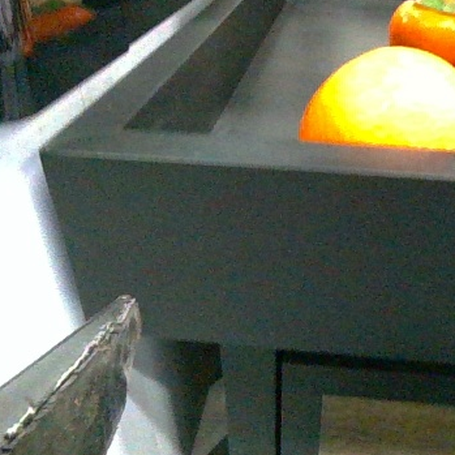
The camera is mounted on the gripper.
- From the camera, how far is the orange at (395, 95)?
[1] 232 millimetres [2] 353 millimetres
- 1
- Does reaching the orange at (395, 95) mean moving the hand left or right?
[1] left [2] right
- 2
